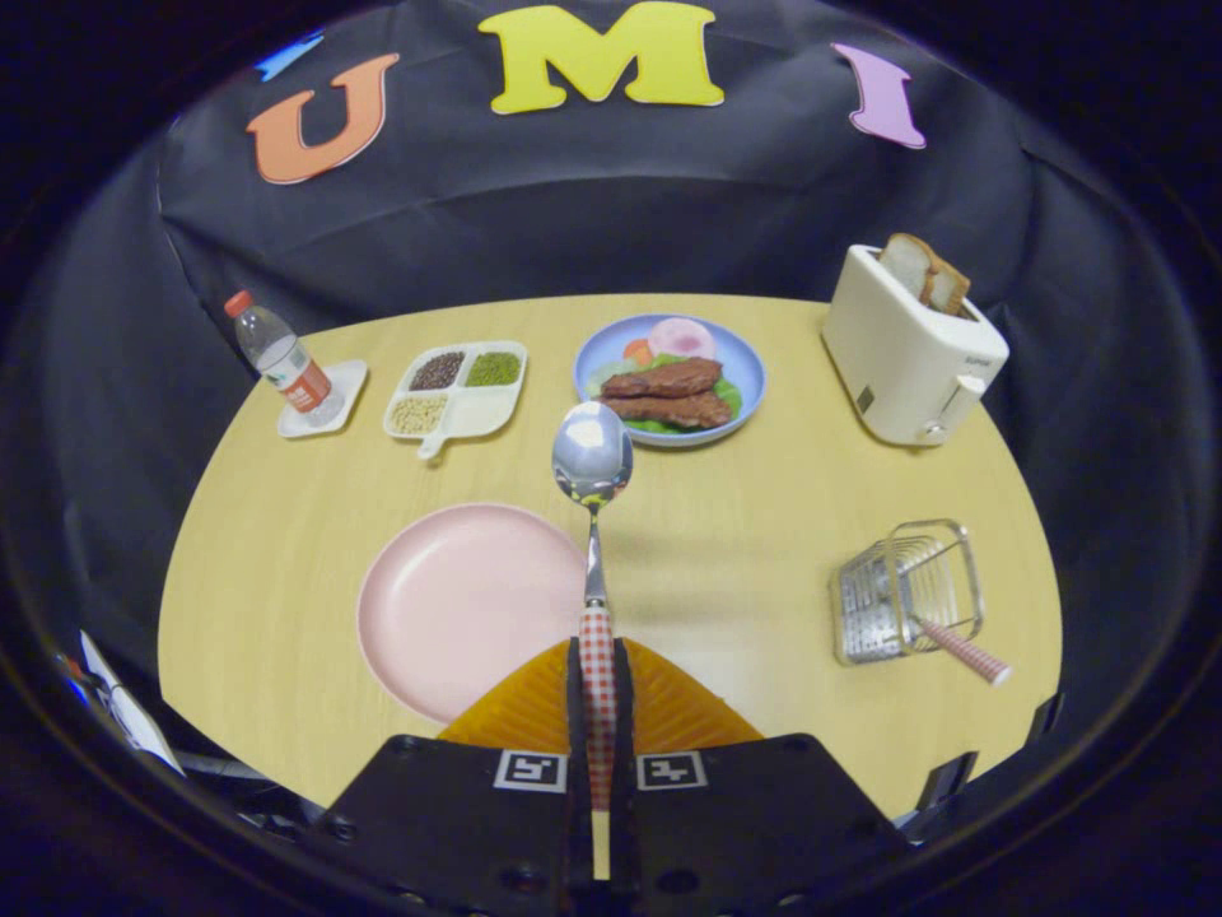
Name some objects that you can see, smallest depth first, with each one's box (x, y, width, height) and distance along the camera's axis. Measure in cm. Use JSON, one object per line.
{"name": "metal wire basket", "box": [830, 520, 154, 145], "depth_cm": 26.8}
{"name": "white toaster", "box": [821, 246, 188, 200], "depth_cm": 28.2}
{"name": "pink plate", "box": [358, 503, 228, 220], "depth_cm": 30.1}
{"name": "grilled meat", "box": [600, 391, 132, 38], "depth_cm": 36.7}
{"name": "grilled meat", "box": [600, 358, 122, 41], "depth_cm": 39.0}
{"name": "white divided dish", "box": [382, 341, 145, 120], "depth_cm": 41.9}
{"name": "blue plate", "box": [573, 313, 193, 134], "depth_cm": 43.2}
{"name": "white divided dish", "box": [276, 359, 92, 80], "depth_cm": 48.3}

